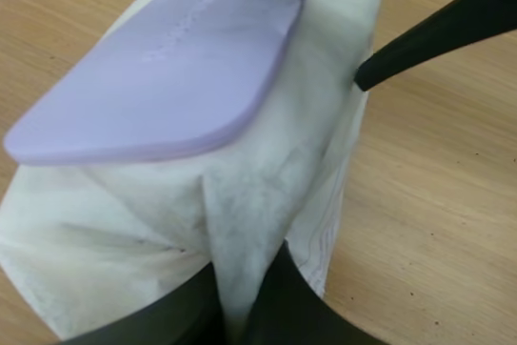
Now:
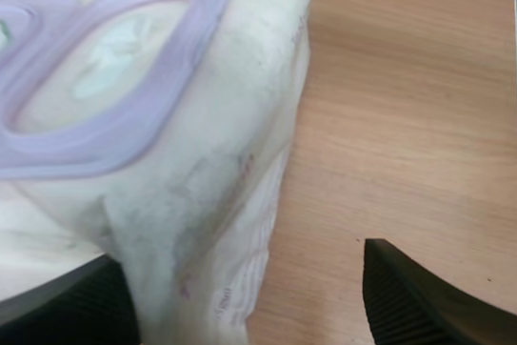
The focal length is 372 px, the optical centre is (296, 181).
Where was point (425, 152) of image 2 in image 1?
[487, 213]
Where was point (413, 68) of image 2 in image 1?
[482, 126]
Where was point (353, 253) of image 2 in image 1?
[406, 307]
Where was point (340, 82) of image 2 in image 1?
[408, 128]
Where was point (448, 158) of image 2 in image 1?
[510, 224]
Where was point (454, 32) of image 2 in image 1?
out of view
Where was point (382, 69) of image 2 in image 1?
[451, 122]
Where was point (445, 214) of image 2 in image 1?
[502, 283]
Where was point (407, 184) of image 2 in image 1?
[466, 244]
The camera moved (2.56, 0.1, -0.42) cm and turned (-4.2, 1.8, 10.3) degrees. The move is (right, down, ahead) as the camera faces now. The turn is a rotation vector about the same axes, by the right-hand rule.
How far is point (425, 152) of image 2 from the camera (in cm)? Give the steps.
In image 1: (487, 213)
Lens distortion: small
Without the rotation = (487, 213) rotated by (4.2, -1.8, -10.3) degrees = (473, 152)
Disparity in x = 473 - 425 = 48 px
Pixels from centre = 473 - 296 = 177 px
Depth = (focal length * move right - pixels from centre * move ahead) / disparity = (372 * 2.56 - 177 * (-0.42)) / 48 = (952.32 - (-74.34)) / 48 = 1026.66 / 48 = 21.4 cm
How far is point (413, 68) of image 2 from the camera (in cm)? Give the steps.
In image 1: (482, 126)
Lens distortion: small
Without the rotation = (482, 126) rotated by (4.2, -1.8, -10.3) degrees = (455, 67)
Disparity in x = 455 - 413 = 42 px
Pixels from centre = 455 - 296 = 159 px
Depth = (focal length * move right - pixels from centre * move ahead) / disparity = (372 * 2.56 - 159 * (-0.42)) / 42 = (952.32 - (-66.78)) / 42 = 1019.1 / 42 = 24.3 cm
